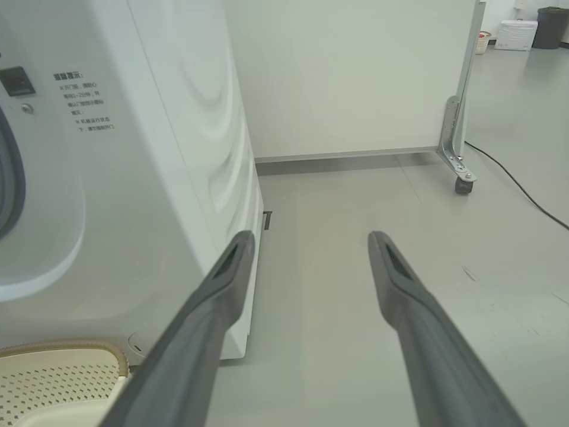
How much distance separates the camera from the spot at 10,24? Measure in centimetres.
19.9 cm

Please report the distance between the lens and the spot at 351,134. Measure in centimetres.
87.1 cm

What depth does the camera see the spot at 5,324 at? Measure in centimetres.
38.0 cm

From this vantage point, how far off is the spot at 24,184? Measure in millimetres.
285 mm

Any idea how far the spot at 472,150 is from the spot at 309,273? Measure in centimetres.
79.4 cm

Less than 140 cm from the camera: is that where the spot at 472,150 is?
Yes

